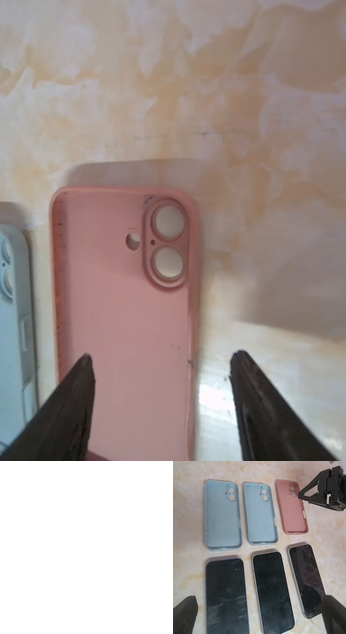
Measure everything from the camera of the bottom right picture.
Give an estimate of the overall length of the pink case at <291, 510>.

Around 15.4 centimetres

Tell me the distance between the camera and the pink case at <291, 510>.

Around 36.4 centimetres

